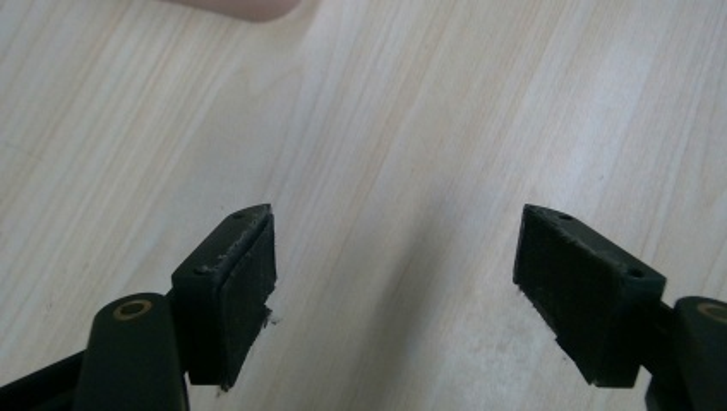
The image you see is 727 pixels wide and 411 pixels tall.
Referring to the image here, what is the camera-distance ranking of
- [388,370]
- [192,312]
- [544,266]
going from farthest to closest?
[388,370] > [544,266] > [192,312]

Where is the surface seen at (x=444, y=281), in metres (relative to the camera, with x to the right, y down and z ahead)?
(0.032, 0.029, 0.141)

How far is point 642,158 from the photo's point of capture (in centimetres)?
14.3

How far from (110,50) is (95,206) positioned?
6.7cm

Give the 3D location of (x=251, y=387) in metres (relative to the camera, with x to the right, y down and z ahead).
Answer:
(-0.042, 0.069, 0.139)

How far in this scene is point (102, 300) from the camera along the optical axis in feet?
0.475

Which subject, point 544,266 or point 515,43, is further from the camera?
point 515,43

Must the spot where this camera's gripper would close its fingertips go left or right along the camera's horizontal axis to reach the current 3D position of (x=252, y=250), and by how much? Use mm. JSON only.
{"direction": "left", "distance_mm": 34}

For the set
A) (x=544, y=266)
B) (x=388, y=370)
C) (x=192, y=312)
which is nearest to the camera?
(x=192, y=312)

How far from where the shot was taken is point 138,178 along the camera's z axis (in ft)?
0.492

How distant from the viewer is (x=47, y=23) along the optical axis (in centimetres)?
16.0

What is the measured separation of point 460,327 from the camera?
139 millimetres

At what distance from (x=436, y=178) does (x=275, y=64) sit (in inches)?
3.20

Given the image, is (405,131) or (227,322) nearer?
(227,322)

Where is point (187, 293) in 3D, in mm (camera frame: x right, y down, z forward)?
(-31, 16, 66)

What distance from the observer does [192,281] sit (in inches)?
2.57

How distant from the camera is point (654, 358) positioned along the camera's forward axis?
6.5 centimetres

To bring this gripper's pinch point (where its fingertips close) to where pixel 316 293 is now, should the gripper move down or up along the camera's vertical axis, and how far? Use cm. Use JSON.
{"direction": "down", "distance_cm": 2.7}

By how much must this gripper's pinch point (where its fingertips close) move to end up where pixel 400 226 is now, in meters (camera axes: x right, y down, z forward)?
(0.004, 0.002, 0.031)

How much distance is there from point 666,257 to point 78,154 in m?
0.236

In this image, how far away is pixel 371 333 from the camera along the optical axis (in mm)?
140

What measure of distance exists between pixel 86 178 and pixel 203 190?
5.0 cm

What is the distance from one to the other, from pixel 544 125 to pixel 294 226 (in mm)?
106

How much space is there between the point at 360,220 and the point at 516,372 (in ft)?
0.265

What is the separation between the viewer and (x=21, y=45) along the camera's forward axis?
15.9 cm

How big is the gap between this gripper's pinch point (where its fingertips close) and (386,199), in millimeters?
34

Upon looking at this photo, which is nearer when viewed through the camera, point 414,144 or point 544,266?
point 544,266
